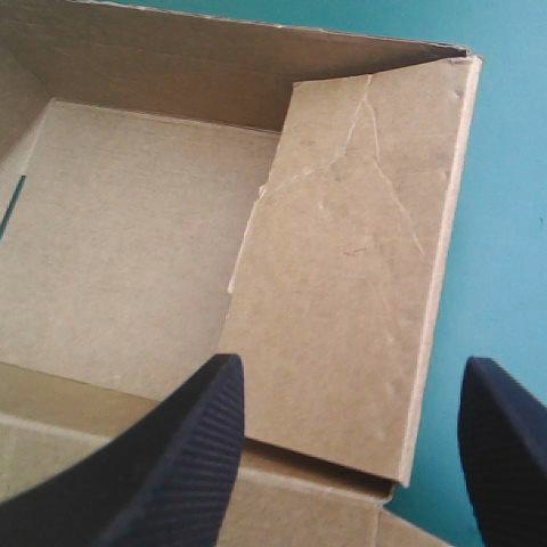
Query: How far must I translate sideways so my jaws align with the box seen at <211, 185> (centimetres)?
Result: 8.6 cm left
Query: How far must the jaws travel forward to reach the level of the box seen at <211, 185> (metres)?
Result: 0.241 m
